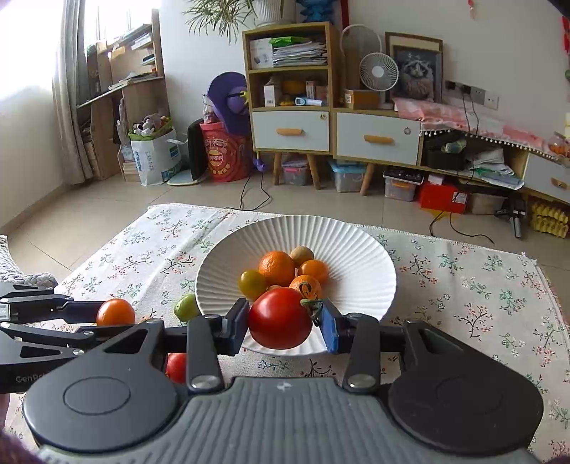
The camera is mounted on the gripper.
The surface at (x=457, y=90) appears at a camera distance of 91 cm.
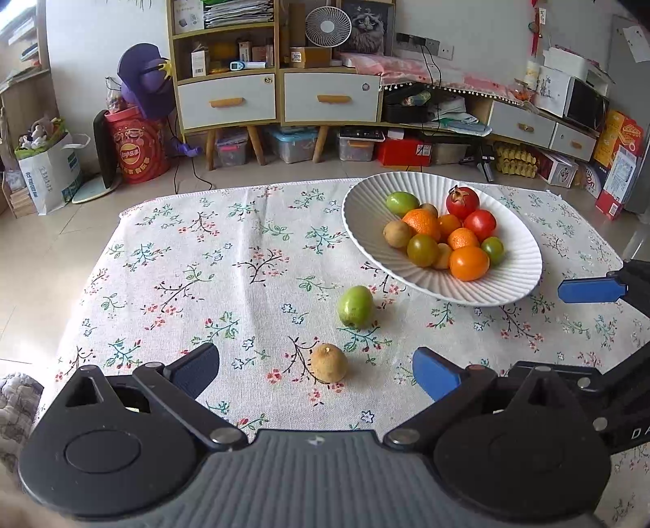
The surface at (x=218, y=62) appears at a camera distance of 89 cm.
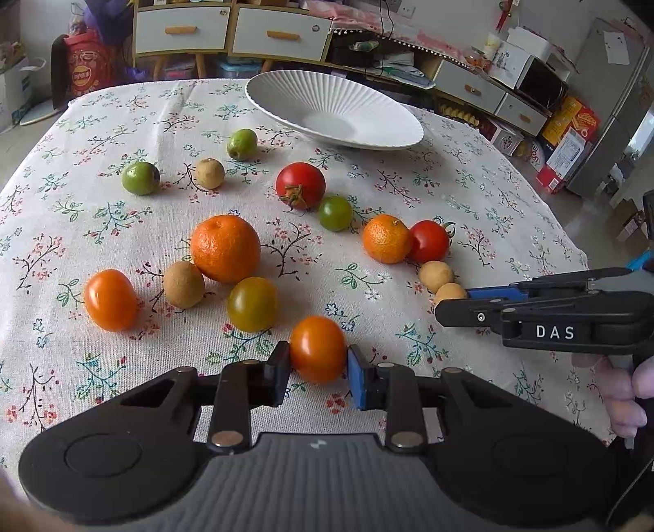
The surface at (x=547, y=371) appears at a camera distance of 20 cm.
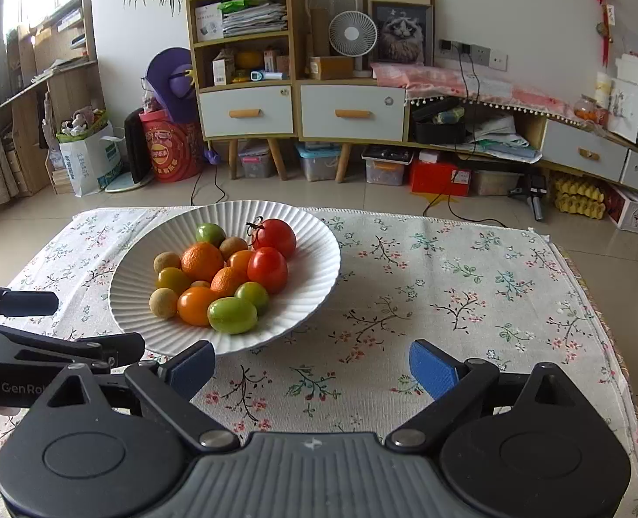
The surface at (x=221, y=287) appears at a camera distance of 25 cm.
